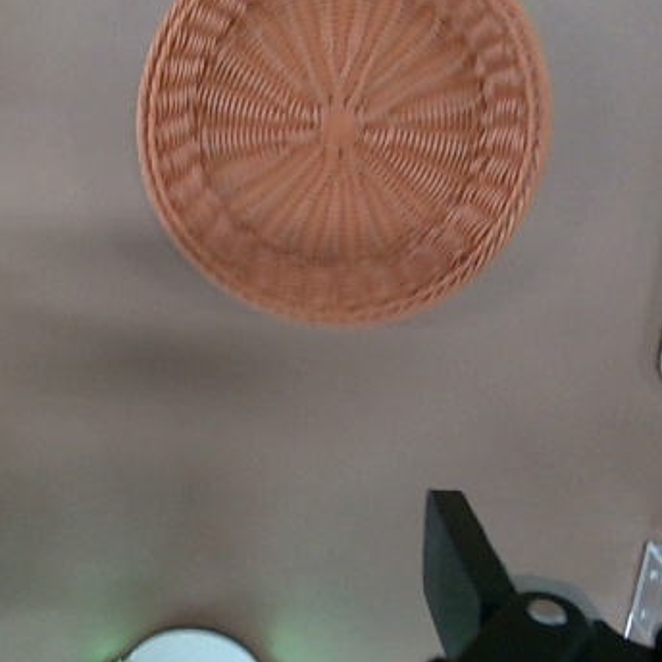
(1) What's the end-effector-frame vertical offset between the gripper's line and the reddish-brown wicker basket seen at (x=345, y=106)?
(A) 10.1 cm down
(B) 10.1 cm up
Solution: B
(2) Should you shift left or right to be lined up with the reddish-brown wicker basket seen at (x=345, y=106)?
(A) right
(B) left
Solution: A
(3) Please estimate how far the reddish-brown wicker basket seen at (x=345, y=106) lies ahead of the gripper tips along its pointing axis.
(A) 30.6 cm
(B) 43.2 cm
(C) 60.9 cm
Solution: B
